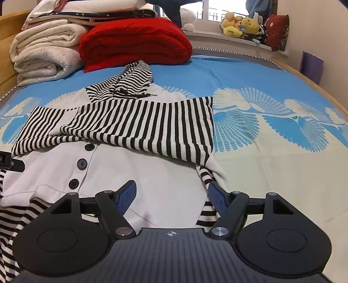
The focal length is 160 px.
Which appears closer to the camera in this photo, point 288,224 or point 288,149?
point 288,224

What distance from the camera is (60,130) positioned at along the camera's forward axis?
30.7 cm

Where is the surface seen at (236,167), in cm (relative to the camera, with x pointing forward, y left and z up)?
(27.7, -11.7, -3.9)

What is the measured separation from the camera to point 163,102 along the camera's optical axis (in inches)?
16.83

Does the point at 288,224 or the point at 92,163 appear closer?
the point at 288,224

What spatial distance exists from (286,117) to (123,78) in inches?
22.04

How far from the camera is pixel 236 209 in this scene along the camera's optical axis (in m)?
0.072

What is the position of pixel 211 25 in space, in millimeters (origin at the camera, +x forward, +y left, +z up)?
(1504, -468, 1421)

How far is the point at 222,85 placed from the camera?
0.555 meters

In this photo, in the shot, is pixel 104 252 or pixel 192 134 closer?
pixel 104 252

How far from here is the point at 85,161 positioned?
0.854 feet

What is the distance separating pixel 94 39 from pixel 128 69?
267 mm

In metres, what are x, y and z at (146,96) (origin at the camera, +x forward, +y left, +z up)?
(0.454, 0.075, 0.143)

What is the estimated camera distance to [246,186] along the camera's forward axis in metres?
0.247

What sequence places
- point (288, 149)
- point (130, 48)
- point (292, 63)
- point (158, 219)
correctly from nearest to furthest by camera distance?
1. point (158, 219)
2. point (288, 149)
3. point (130, 48)
4. point (292, 63)

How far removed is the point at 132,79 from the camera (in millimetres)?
524

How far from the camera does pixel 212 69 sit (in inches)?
27.47

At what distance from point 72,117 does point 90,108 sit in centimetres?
5.6

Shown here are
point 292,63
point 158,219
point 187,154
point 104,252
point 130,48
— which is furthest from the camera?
point 292,63

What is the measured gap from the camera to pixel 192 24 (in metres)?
1.005

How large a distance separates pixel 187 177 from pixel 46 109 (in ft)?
1.502

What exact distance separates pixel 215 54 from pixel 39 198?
1.141 metres

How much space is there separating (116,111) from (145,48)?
1.592 feet
